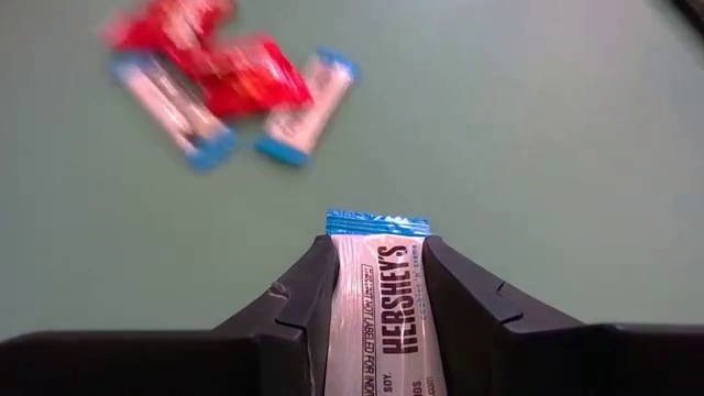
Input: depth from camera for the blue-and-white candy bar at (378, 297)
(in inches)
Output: approx. 3.4 inches
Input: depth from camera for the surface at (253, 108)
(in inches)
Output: approx. 9.7 inches
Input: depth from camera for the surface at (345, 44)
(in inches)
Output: approx. 11.3 inches
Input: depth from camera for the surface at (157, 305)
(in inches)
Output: approx. 7.8 inches
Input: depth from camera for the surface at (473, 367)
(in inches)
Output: approx. 2.8 inches
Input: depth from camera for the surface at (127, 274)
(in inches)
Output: approx. 7.9 inches
